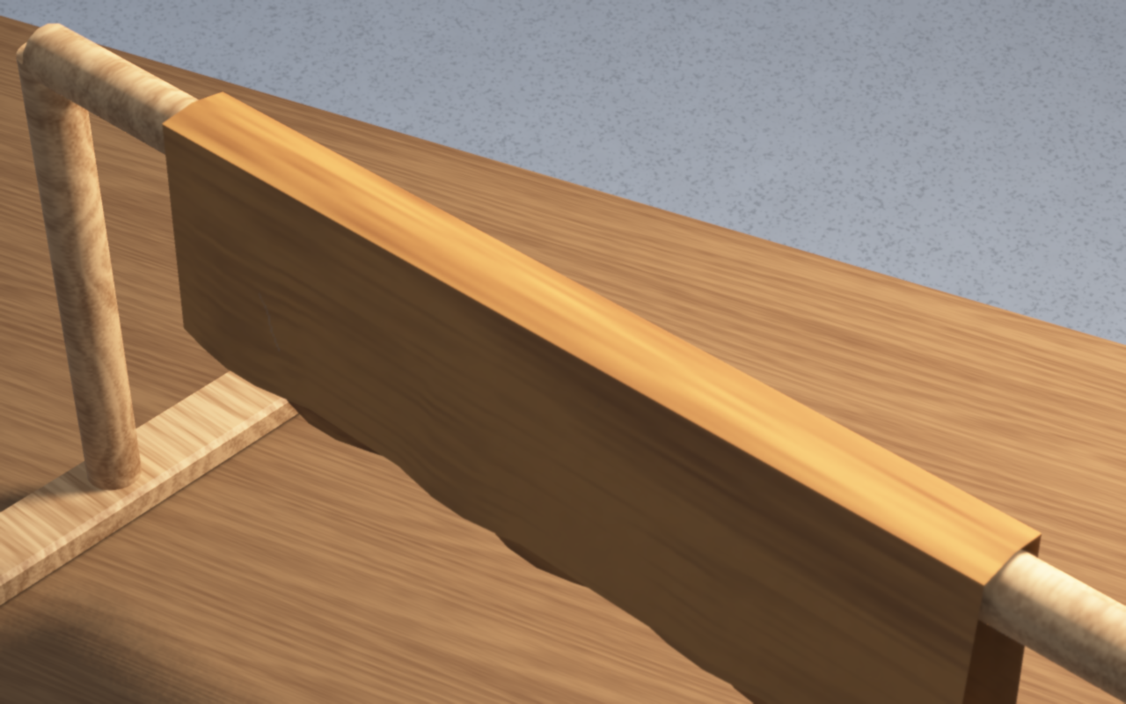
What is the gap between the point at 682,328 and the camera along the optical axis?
93.9 cm

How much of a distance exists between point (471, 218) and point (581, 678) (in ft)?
0.878

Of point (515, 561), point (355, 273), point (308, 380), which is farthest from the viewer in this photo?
point (515, 561)

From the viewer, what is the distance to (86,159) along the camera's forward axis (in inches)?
30.16

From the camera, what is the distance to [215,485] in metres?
0.867

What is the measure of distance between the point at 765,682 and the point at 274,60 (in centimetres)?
208.0

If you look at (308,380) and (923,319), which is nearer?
(308,380)

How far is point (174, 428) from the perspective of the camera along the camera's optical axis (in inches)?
34.41

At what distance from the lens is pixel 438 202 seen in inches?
39.67

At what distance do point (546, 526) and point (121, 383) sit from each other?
230 mm

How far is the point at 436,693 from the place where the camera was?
2.579 feet

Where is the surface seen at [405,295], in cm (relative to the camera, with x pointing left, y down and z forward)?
(4.3, -1.5, 65.0)

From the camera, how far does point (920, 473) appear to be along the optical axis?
0.574 m

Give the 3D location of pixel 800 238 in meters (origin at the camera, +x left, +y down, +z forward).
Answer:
(-0.233, -0.112, 2.354)

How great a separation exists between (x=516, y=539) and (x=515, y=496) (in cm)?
1.5

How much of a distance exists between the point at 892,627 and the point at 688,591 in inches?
2.61

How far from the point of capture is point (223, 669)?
0.795 meters

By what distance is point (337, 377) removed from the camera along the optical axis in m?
0.692

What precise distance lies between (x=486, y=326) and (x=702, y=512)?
78 mm

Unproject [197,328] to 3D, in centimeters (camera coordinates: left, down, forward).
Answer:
(11.2, -0.7, 73.3)

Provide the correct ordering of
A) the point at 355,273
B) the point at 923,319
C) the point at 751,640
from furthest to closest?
the point at 923,319, the point at 355,273, the point at 751,640

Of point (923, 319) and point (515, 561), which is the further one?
point (923, 319)

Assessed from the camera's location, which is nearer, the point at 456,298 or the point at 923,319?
the point at 456,298
